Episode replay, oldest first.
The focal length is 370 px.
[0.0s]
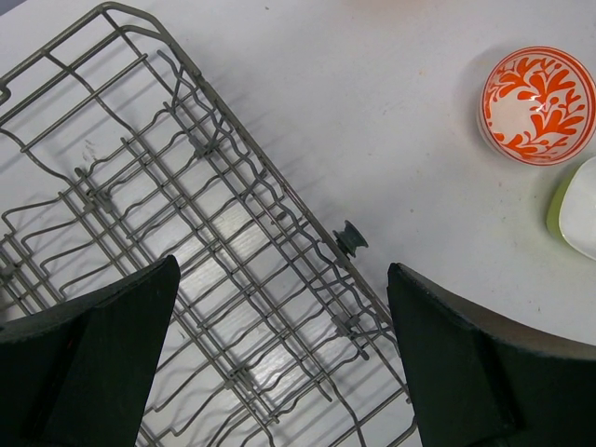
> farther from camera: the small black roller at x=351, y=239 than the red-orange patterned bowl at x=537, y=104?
No
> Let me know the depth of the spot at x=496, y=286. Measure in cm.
Approximately 39.6 cm.
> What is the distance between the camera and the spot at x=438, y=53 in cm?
The spot at x=438, y=53 sits about 39.9 cm away.
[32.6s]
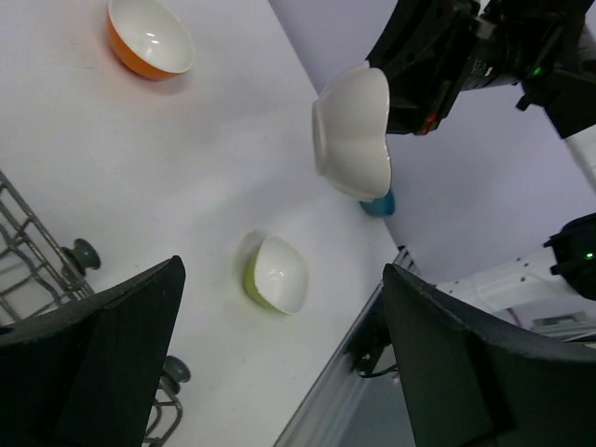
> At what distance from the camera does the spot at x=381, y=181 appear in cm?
It's 23.1 cm away.
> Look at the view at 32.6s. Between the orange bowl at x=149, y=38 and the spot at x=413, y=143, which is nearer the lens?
I'd say the orange bowl at x=149, y=38.
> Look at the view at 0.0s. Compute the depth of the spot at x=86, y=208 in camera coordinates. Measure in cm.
It's 37.6 cm away.
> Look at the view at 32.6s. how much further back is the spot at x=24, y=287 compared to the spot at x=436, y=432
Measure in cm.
23.0 cm, approximately.
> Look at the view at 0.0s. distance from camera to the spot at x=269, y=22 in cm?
Approximately 39.2 cm.
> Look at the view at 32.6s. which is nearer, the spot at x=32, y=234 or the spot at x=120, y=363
The spot at x=120, y=363 is closer.
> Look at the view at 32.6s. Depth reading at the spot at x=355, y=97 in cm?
Approximately 22.5 cm.
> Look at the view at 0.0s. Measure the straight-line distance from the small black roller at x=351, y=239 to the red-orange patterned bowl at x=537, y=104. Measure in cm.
About 26.9 cm apart.
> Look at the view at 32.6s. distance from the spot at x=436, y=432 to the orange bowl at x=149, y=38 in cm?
About 56.5 cm, straight-line.
